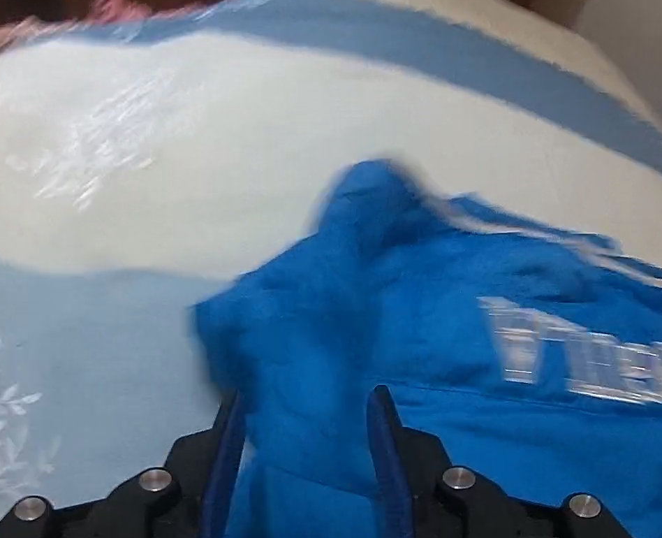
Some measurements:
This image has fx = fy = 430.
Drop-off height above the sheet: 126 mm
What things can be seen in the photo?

Blue fabric item, patterned sheet, black gripper fingers

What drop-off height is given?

126 mm

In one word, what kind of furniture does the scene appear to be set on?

Bed

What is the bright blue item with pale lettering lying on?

It is lying on a cream and light blue patterned sheet.

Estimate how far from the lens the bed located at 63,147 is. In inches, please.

12.5

